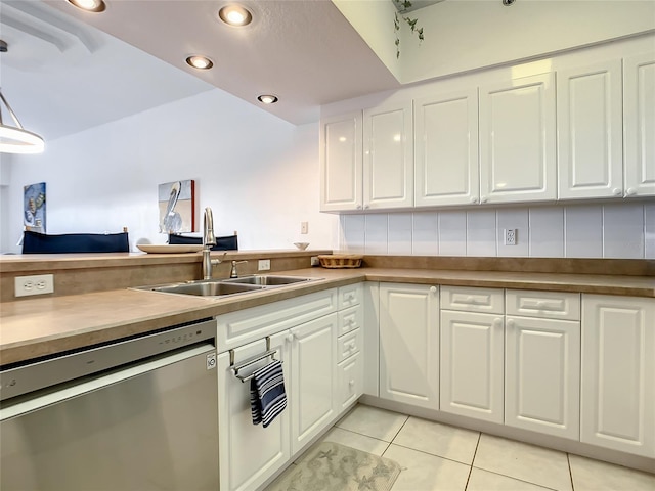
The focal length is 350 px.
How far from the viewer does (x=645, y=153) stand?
177cm

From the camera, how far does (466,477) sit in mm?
1568

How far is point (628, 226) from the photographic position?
201cm

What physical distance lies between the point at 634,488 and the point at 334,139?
8.28 feet

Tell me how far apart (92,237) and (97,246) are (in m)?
0.08

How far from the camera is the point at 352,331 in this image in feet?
6.69

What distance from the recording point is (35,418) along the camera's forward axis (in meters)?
0.73

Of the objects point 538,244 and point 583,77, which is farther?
point 538,244

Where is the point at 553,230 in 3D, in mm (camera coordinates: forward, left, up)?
(2189, -1431, 94)

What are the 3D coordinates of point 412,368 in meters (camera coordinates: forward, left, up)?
(2.04, -0.51, -0.73)

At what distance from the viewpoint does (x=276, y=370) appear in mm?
1360

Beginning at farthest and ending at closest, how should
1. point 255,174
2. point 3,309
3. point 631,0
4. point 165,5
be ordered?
point 255,174
point 631,0
point 165,5
point 3,309

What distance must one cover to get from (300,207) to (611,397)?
2506mm

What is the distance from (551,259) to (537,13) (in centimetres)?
145

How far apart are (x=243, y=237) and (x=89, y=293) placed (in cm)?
229

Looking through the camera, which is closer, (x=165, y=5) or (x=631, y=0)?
(x=165, y=5)

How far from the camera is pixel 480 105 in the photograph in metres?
2.13

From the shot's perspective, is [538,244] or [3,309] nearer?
[3,309]

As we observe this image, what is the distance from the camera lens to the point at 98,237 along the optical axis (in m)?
2.83

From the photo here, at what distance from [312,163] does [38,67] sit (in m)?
2.83

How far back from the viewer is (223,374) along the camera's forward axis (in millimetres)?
1198

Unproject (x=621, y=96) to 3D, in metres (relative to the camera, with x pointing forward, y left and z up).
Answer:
(1.80, -1.53, 0.78)

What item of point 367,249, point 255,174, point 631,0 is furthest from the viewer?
point 255,174
